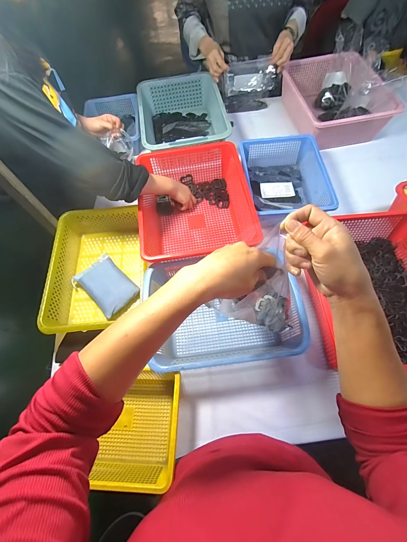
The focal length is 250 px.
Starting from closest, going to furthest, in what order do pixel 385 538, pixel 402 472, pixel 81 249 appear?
1. pixel 385 538
2. pixel 402 472
3. pixel 81 249

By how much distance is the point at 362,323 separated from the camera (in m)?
0.265

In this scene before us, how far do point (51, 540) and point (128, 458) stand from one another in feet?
1.392

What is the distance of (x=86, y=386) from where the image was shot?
218mm

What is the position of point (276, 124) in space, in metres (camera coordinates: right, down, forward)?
(0.302, -0.607, 1.014)

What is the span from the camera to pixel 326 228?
271mm

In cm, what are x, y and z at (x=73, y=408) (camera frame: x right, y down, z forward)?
(-11.2, 11.9, 21.3)

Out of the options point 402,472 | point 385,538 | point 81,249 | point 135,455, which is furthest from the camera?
point 81,249

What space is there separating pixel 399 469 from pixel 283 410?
0.317 metres

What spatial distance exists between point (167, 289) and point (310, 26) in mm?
1809

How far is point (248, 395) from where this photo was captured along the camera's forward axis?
56.5 cm

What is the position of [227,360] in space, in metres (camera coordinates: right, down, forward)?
(0.050, 0.185, 0.504)

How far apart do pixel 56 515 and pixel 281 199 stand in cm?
82.4

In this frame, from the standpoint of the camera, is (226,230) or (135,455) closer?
(135,455)

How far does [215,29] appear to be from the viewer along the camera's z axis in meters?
0.943

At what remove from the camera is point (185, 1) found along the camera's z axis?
3.034 ft

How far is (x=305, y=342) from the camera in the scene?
515 millimetres

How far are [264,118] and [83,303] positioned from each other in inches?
39.49

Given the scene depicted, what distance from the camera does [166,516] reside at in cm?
21.2

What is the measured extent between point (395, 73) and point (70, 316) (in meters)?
1.815

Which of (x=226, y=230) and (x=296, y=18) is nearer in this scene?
(x=226, y=230)

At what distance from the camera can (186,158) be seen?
0.813m
